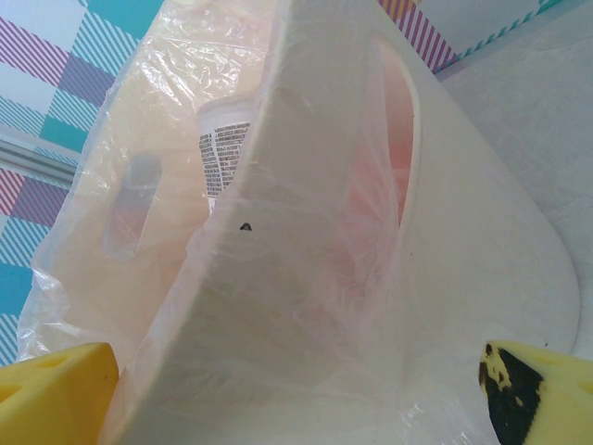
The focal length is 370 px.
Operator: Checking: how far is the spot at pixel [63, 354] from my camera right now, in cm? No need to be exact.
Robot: I'd estimate 8 cm.
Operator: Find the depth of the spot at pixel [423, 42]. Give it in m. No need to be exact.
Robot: Somewhere near 0.42 m.
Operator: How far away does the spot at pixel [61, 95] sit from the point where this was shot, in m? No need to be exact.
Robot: 0.55 m.
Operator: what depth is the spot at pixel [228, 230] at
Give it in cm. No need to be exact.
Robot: It's roughly 7 cm from the lens.
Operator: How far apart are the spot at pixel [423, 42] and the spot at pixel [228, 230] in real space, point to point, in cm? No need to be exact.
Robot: Around 44 cm.
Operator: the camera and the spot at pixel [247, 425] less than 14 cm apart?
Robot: yep
